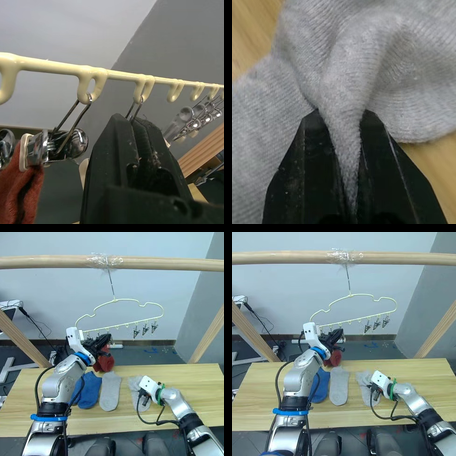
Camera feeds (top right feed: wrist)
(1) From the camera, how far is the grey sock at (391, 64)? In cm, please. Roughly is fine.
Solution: Roughly 10 cm
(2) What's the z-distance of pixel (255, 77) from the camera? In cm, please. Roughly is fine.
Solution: Roughly 10 cm
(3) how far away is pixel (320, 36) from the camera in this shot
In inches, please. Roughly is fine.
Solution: Roughly 4 in
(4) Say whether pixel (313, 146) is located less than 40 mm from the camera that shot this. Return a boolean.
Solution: False
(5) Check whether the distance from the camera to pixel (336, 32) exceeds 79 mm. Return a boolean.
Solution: True
